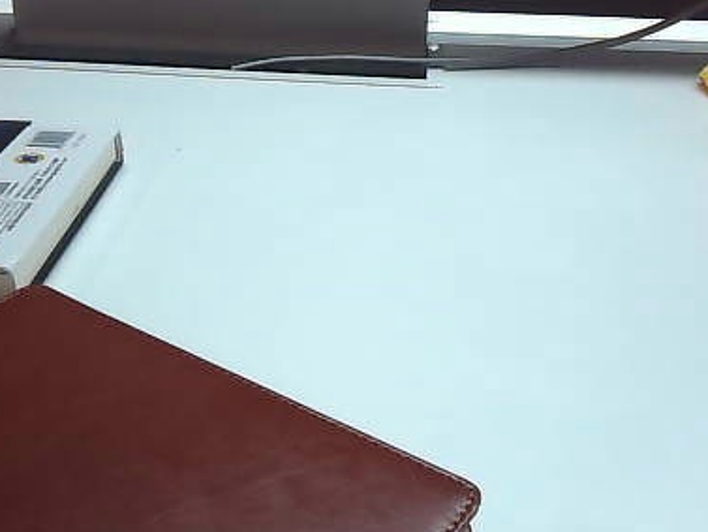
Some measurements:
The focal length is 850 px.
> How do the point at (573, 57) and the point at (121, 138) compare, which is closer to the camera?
the point at (121, 138)
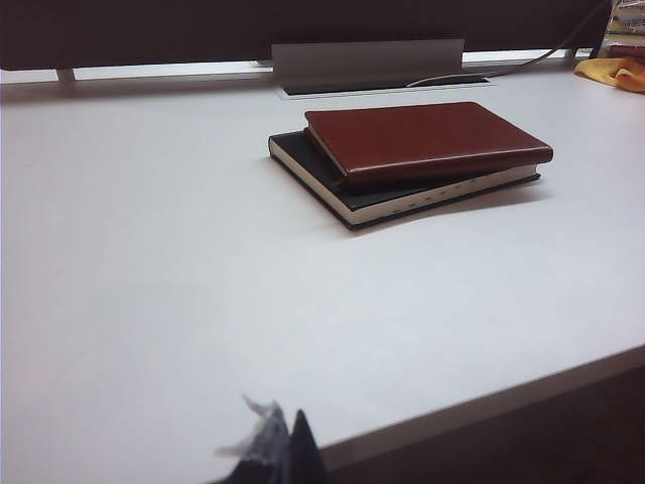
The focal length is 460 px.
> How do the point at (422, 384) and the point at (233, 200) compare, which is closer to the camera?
the point at (422, 384)
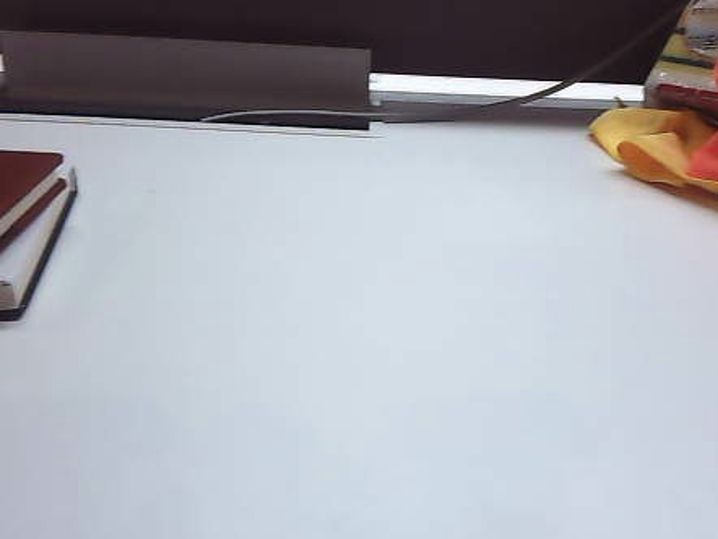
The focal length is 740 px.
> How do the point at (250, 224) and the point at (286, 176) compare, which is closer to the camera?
the point at (250, 224)
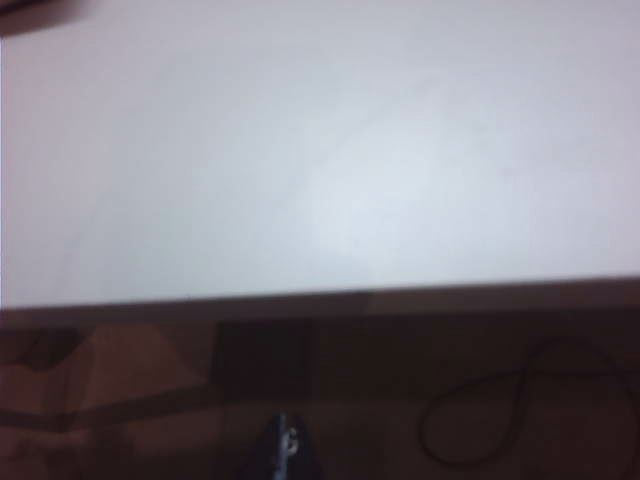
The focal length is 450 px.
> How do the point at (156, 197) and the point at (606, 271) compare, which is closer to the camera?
the point at (606, 271)
